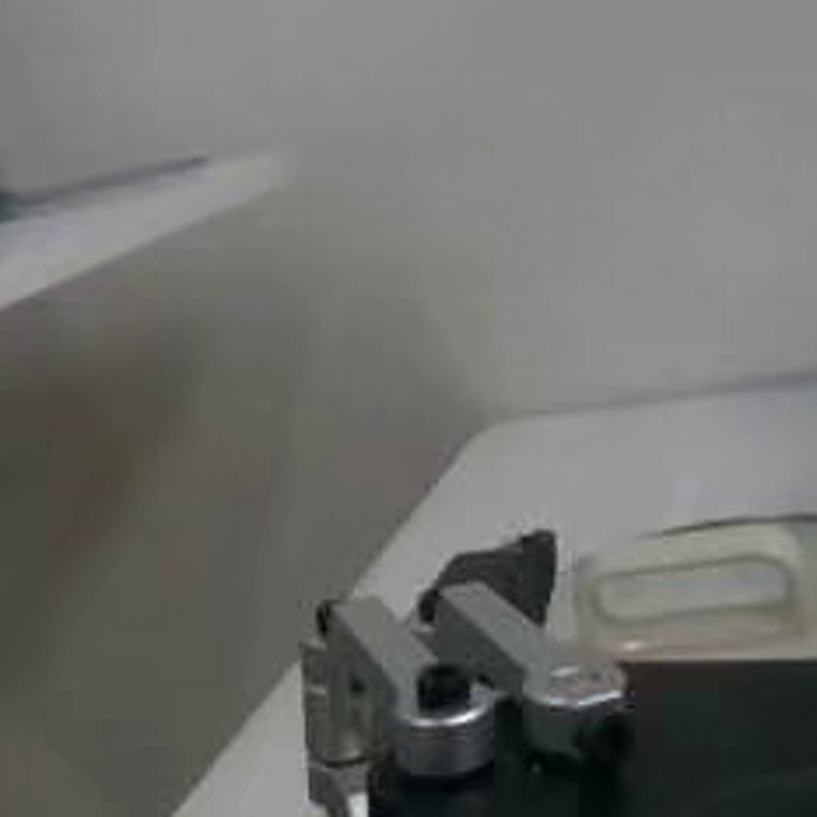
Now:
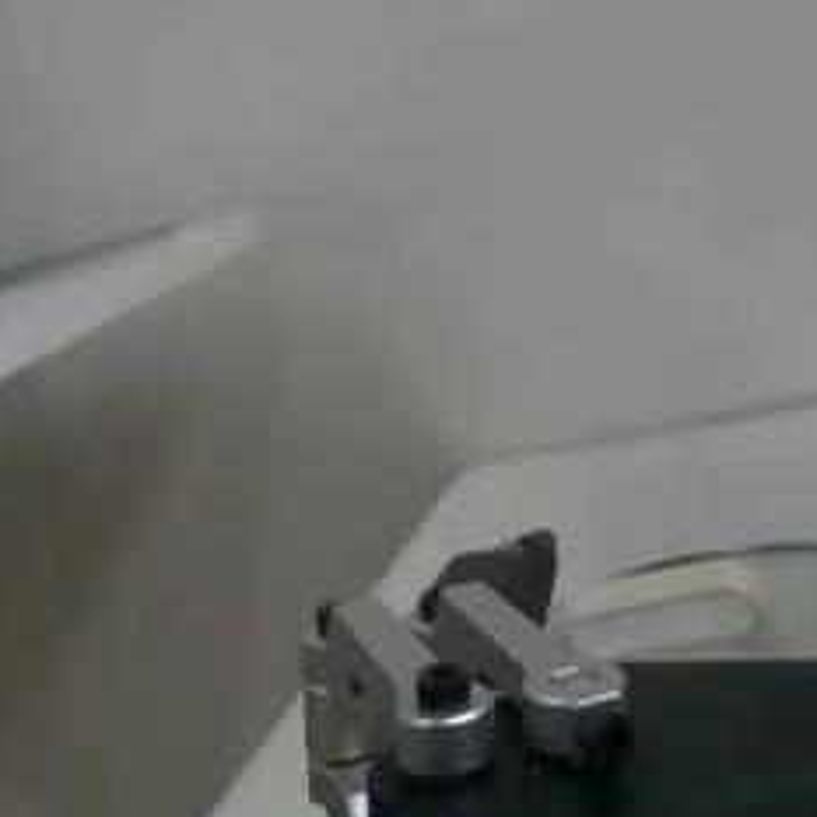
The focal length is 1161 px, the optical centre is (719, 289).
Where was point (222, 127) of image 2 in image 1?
[255, 63]
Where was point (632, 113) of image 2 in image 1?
[674, 67]
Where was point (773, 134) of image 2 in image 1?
out of view
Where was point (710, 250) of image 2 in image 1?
[746, 212]
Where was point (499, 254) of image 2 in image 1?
[531, 205]
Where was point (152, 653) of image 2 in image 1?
[164, 593]
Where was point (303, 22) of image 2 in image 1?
out of view
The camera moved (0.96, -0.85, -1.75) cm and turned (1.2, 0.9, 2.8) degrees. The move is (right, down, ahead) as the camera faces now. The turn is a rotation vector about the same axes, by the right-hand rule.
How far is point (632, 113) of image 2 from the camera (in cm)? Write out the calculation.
Same point in image 1: (674, 67)
Lens distortion: small
Corrected for the turn = (674, 67) rotated by (-1.2, -0.9, -2.8) degrees = (646, 95)
Disparity in y = 95 − 113 = -18 px
Pixels from centre = 95 − 289 = -194 px
Depth = (focal length × move down − pixels from centre × move ahead) ÷ disparity = (1161 × (-0.85) − (-194) × (-1.75)) ÷ (-18) = (-986.85 − 339.5) ÷ (-18) = -1326.35 ÷ (-18) = 73.7 cm
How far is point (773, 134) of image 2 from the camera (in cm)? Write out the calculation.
Same point in image 1: out of view, so can't triangulate
Depth by eye ≈ 74.5 cm
